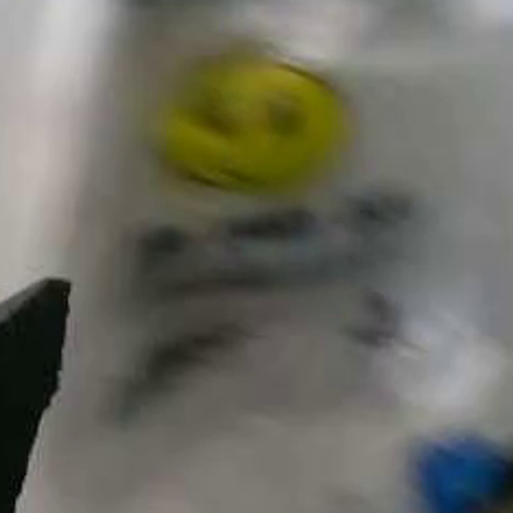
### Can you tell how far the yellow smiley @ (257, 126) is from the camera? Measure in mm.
420 millimetres

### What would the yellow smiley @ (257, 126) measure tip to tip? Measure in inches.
4.1 inches

